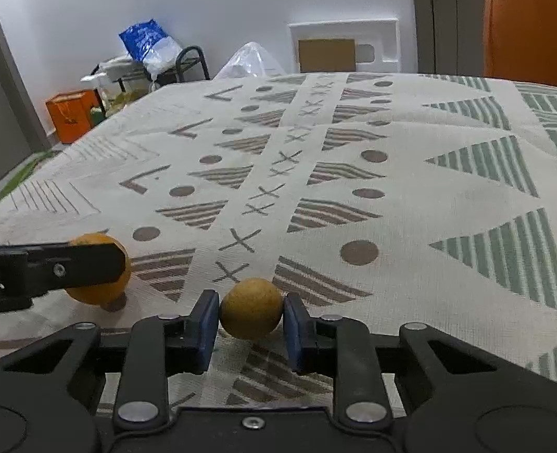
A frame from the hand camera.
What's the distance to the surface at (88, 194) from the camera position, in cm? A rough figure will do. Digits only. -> 29
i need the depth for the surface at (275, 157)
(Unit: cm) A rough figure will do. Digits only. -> 29
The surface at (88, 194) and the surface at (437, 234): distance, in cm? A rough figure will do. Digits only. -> 26
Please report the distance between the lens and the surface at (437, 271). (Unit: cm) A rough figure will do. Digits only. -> 18
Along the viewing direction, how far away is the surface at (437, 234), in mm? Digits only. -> 195
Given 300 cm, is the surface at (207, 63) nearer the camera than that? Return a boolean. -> true
